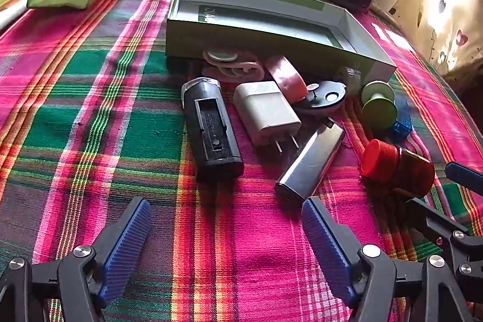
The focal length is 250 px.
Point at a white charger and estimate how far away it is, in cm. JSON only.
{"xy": [268, 118], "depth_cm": 15.1}
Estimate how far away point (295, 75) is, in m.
0.17
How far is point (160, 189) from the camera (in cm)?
13.0
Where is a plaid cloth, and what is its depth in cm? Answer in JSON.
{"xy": [64, 124], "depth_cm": 14.4}
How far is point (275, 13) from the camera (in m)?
0.31
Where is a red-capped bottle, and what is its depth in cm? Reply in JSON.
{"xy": [407, 173], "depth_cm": 13.7}
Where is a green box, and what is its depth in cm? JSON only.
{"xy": [212, 15], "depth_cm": 27.3}
